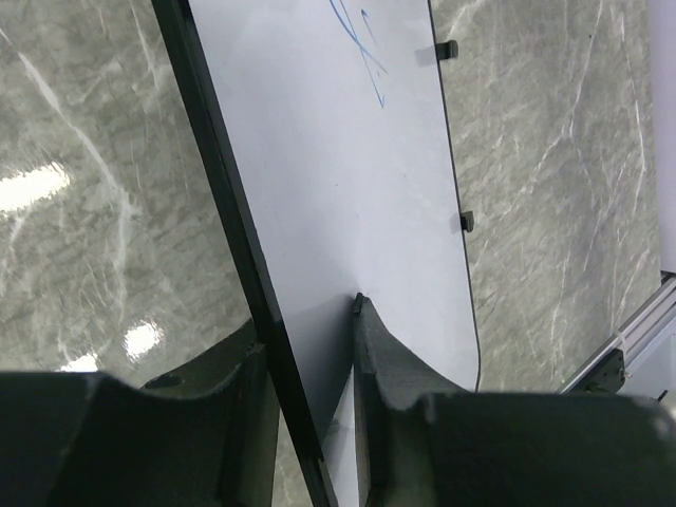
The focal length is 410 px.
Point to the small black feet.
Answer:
(446,50)

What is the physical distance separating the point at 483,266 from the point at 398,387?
39.1 centimetres

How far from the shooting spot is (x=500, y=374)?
486mm

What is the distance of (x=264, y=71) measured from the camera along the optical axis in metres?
0.113

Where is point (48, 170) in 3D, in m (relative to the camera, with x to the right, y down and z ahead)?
(-0.167, -0.050, 0.237)

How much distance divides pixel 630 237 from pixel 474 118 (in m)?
0.357

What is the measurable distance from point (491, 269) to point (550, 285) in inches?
4.58

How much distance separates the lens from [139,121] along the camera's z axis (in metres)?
0.256

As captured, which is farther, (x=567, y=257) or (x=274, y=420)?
(x=567, y=257)

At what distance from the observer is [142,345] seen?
281 millimetres

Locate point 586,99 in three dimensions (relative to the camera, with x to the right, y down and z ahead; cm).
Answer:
(29.0, -18.2, 47.5)

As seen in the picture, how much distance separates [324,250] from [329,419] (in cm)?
5.3

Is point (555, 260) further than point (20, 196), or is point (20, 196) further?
point (555, 260)

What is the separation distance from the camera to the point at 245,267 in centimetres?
10.6

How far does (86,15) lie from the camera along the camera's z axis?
0.764 feet

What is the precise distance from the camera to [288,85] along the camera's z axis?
0.404 feet

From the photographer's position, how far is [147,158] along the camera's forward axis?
0.261 m

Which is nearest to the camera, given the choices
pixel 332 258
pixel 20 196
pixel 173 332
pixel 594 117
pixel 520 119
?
pixel 332 258
